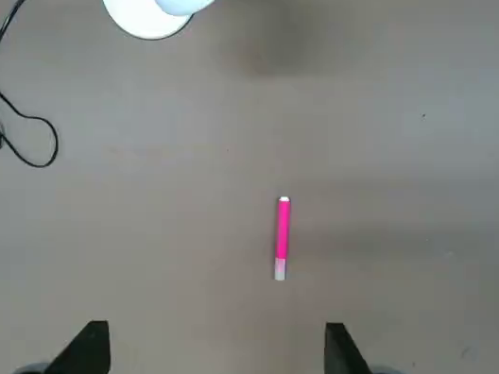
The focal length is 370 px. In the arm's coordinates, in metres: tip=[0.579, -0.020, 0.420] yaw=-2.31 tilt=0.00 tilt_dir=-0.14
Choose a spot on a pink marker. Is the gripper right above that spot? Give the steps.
Pink marker: at (284, 201)
Where the gripper would land: (238, 208)
Error right in the image ≈ 0.071 m
Error up in the image ≈ 0.011 m
Image right, in the arm's axes = (cos(yaw), sin(yaw)) = (cos(-2.31), sin(-2.31)) = (-0.674, -0.739)
Image up, in the arm's axes = (-sin(yaw), cos(yaw)) = (0.739, -0.674)
Move = error right × image right + error up × image up = 0.071 × (-0.674, -0.739) + 0.011 × (0.739, -0.674) = (-0.040, -0.060) m
Goal = tip + move = (0.579, -0.020) + (-0.040, -0.060) = (0.539, -0.080) m
Length of the move = √((-0.040)² + (-0.060)²) = 0.072 m
Lined up (within 0.02 m)? 0.072 ≥ 0.02, so no
